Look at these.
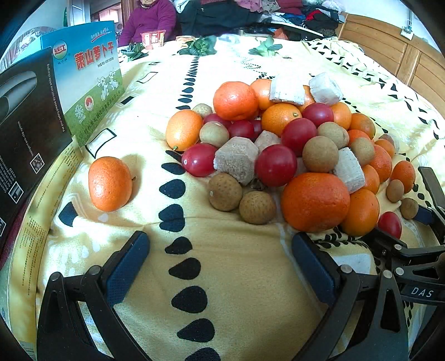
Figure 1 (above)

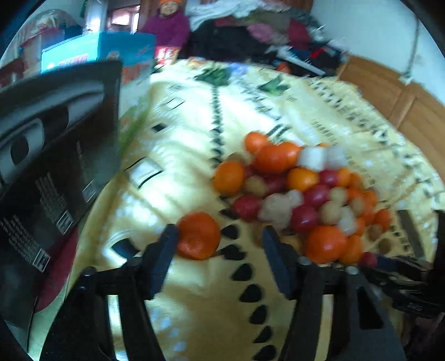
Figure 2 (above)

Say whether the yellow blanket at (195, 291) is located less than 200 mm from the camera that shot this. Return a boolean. True
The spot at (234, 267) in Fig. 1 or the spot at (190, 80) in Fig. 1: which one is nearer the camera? The spot at (234, 267) in Fig. 1.
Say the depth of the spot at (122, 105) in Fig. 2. 151 mm.
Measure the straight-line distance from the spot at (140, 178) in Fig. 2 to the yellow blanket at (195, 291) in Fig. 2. 119 mm.
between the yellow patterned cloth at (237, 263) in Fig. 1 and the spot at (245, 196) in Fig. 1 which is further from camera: The spot at (245, 196) in Fig. 1.
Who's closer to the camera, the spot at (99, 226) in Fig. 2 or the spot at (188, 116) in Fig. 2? The spot at (99, 226) in Fig. 2.
